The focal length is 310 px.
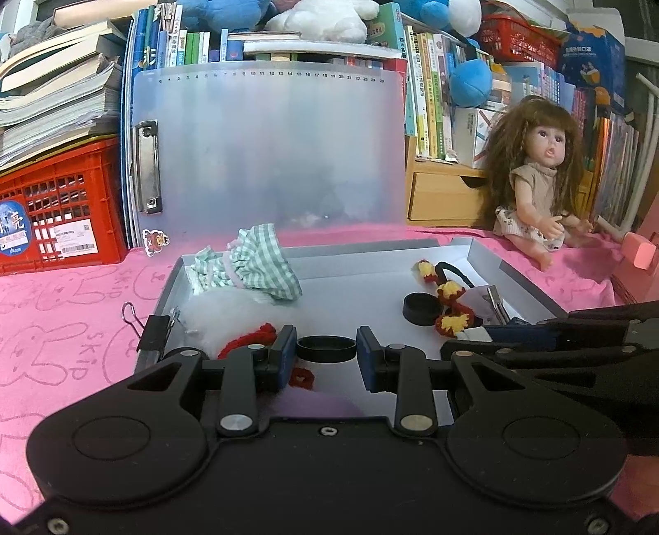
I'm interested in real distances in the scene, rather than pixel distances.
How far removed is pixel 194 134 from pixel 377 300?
253mm

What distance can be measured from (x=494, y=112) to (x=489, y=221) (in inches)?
6.88

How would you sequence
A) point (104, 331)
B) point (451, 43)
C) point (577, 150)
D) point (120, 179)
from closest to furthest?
point (104, 331)
point (120, 179)
point (577, 150)
point (451, 43)

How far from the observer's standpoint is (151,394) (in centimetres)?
6.3

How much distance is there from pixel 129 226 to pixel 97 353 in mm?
196

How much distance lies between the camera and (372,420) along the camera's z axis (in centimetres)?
6.2

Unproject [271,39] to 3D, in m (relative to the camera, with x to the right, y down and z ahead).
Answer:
(-0.070, -0.270, 0.302)

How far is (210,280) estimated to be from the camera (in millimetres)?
214

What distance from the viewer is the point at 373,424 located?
2.39 inches

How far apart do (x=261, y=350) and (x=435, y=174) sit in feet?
1.245

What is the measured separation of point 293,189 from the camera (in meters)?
0.351

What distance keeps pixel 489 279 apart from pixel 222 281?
0.250 m

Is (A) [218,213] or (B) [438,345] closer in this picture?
(B) [438,345]

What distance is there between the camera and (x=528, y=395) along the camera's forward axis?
6.1cm

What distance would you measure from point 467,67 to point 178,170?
41.9 centimetres

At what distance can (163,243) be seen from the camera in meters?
0.297

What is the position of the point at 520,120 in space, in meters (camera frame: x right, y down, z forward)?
(0.276, -0.199, 0.344)

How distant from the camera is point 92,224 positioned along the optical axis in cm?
27.6

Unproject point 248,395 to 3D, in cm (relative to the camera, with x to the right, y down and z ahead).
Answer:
(-2.0, 3.5, 7.1)

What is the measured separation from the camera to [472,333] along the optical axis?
158 mm

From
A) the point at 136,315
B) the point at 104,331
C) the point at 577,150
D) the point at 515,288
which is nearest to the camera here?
the point at 104,331

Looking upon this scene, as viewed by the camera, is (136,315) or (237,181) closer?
(136,315)

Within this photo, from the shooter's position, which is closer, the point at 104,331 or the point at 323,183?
the point at 104,331
